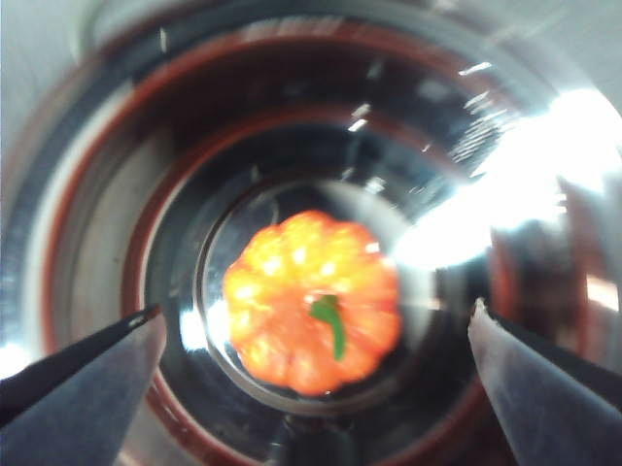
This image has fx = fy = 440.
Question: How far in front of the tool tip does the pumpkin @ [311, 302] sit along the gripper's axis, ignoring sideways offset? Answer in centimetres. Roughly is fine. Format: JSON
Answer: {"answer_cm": 5}

